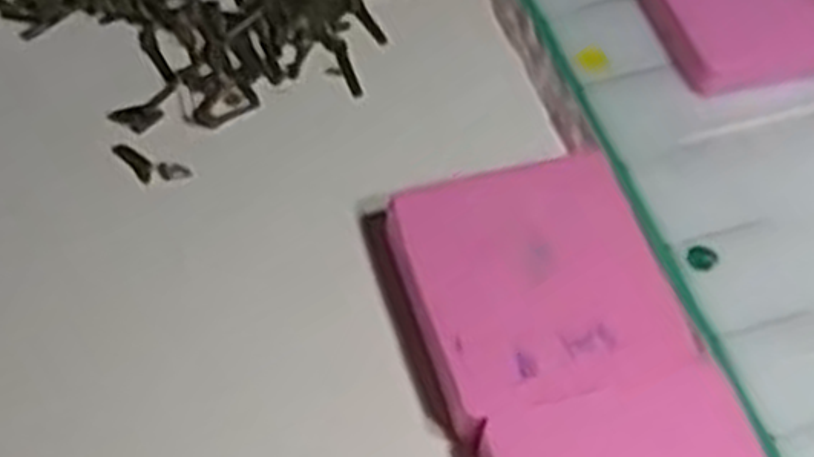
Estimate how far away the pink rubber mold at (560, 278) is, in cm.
39.8
